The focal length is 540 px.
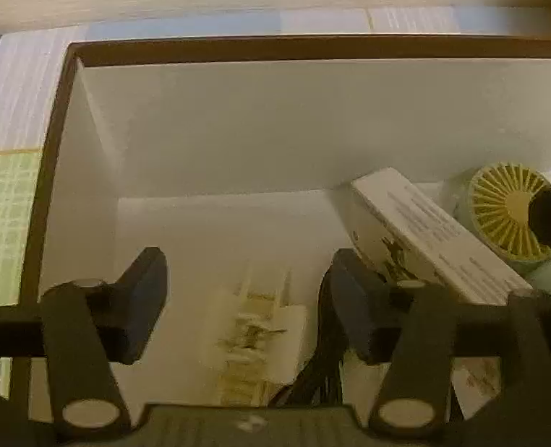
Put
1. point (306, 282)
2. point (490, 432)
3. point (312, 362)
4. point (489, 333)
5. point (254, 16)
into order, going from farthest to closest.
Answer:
point (254, 16) > point (306, 282) > point (312, 362) > point (489, 333) > point (490, 432)

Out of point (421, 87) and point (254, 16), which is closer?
point (421, 87)

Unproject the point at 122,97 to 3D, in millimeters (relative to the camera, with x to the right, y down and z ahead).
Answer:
(-67, -54, 225)

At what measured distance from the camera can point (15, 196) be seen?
0.293 meters

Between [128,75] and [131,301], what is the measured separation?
13.7 cm

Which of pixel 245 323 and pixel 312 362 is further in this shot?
pixel 312 362

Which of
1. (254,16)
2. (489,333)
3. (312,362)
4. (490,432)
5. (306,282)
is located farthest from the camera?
(254,16)

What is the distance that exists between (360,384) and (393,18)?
11.32 inches

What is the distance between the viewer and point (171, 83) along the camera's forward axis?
0.724 ft

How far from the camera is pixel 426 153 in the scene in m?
0.285

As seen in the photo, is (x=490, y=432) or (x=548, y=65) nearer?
(x=490, y=432)

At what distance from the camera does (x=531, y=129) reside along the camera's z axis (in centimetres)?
27.8

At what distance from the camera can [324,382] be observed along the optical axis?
0.243m

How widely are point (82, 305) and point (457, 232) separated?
185 mm

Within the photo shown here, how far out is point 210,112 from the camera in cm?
24.0

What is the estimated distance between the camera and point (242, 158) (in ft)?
0.898

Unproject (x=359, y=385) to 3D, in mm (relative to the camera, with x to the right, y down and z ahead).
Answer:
(40, 78, 247)

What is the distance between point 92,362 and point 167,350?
0.190 m

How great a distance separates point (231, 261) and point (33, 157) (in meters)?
0.140

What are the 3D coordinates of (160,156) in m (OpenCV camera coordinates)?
(-0.058, -0.033, 0.266)

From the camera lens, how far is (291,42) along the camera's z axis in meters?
0.212

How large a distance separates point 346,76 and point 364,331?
149 mm

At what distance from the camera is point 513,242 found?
26.4 cm
